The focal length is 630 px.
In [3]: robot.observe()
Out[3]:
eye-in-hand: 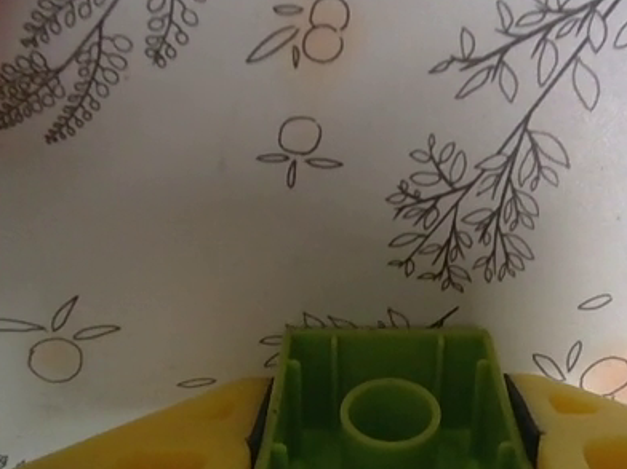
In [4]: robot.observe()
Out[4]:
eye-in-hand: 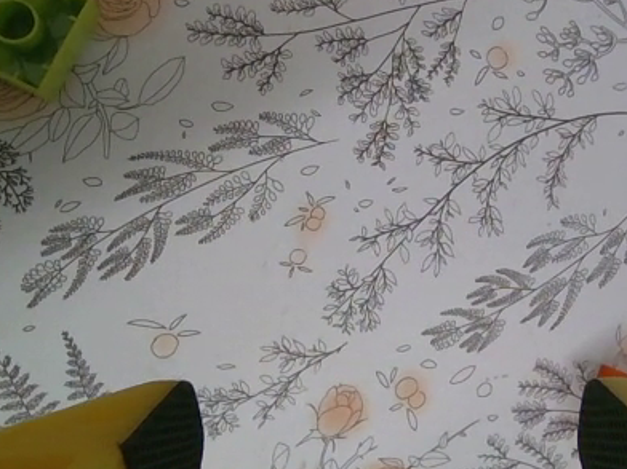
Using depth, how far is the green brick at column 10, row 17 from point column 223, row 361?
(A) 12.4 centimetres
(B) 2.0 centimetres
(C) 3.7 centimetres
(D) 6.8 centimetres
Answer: (A)
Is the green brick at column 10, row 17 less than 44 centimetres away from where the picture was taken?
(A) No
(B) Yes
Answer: (B)
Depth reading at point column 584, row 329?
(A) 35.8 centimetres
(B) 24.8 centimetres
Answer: (B)
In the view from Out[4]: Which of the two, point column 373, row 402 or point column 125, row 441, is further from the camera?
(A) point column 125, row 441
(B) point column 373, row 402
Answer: (B)
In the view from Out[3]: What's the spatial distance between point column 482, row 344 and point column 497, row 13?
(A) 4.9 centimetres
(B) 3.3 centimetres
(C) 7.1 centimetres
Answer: (A)
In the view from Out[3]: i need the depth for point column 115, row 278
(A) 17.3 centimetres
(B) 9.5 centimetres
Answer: (B)
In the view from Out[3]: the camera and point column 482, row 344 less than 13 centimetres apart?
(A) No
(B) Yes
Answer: (B)
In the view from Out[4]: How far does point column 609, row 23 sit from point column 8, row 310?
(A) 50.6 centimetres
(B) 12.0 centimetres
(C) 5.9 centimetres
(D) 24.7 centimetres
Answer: (D)
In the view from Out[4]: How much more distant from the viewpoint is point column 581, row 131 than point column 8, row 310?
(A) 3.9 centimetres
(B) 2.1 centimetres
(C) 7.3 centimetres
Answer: (A)
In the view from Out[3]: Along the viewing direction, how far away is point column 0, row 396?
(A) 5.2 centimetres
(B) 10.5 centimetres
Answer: (B)
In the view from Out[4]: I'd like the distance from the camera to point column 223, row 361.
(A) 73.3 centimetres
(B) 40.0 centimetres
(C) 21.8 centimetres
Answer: (C)
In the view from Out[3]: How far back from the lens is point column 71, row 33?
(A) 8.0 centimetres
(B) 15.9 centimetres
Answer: (A)
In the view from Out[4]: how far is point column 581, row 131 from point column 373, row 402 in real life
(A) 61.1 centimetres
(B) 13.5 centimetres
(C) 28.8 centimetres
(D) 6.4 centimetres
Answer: (B)
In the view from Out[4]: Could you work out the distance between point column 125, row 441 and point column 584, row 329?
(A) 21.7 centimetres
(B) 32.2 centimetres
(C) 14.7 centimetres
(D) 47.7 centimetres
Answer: (A)
